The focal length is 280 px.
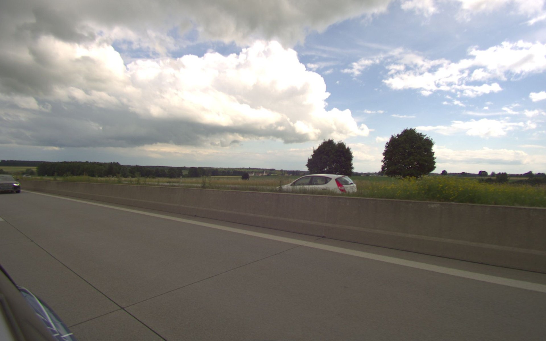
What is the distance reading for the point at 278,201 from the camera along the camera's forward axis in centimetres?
738

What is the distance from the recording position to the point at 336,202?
20.7 feet

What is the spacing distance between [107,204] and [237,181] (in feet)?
94.0

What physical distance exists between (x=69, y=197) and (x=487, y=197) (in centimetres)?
2194

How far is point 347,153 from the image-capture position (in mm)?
41881

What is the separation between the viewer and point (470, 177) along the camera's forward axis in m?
5.30

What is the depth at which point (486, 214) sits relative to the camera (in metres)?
4.55

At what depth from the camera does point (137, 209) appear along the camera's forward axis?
38.9 ft

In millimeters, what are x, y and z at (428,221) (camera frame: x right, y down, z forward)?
(2872, 909, 5100)

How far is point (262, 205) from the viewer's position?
305 inches

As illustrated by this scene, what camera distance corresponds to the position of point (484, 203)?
4.68m

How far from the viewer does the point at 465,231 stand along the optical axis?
4673 millimetres

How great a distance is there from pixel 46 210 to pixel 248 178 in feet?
96.4

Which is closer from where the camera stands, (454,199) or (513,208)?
(513,208)

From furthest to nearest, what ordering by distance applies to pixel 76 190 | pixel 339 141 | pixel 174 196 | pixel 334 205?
1. pixel 339 141
2. pixel 76 190
3. pixel 174 196
4. pixel 334 205

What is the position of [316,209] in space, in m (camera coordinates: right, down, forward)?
(1.12, 0.90, 6.58)

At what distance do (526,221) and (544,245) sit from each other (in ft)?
1.22

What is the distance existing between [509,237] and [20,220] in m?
12.9

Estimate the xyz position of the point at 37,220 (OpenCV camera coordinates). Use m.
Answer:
(-7.57, 1.61, 9.29)

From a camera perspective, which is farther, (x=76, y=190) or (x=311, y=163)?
(x=311, y=163)

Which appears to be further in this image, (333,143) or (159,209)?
(333,143)

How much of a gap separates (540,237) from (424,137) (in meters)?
34.3

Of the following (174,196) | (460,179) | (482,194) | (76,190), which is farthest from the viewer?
(76,190)
